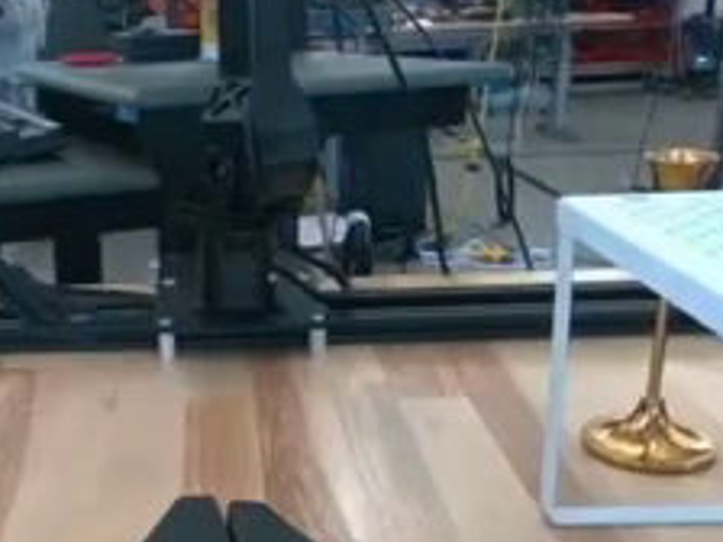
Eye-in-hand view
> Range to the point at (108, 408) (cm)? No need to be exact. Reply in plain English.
It's about 64 centimeters away.
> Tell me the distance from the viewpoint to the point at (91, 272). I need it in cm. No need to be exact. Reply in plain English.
Depth: 105 centimeters.
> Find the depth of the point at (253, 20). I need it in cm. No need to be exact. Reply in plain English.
Its depth is about 70 centimeters.
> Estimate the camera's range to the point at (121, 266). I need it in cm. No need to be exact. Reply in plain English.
Around 105 centimeters.
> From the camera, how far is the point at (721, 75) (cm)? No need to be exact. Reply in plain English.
447 centimeters, roughly.
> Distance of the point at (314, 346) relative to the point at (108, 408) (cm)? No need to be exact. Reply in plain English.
Around 17 centimeters, point to point.
